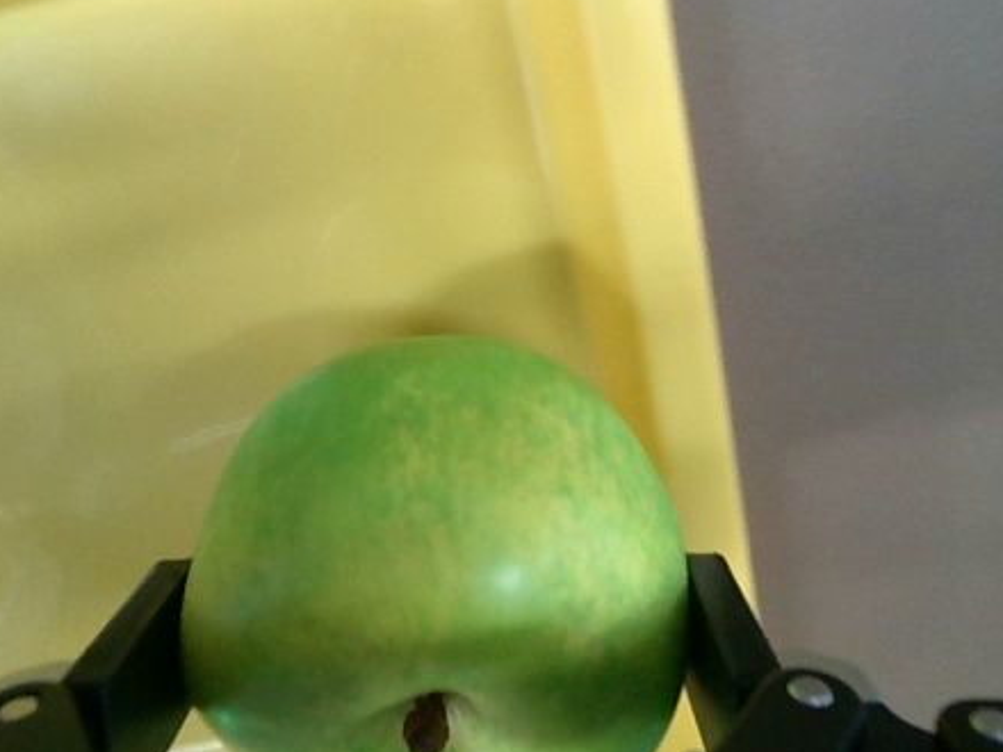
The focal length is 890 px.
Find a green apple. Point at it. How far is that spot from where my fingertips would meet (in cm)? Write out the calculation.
Where the fingertips would meet: at (442, 579), depth ≈ 16.4 cm
Green apple: at (441, 575), depth ≈ 11.4 cm
Ahead = object depth - fingertip depth = 11.4 - 16.4 = -5.0 cm
Right of the fingertips ≈ 0.3 cm
Down from the fingertips ≈ -1.9 cm
Distance = √(ahead² + right² + down²) = √((-5.0)² + 0.3² + (-1.9)²) = 5.4 cm
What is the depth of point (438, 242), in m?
0.18
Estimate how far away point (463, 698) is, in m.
0.12
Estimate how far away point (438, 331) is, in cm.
19.0
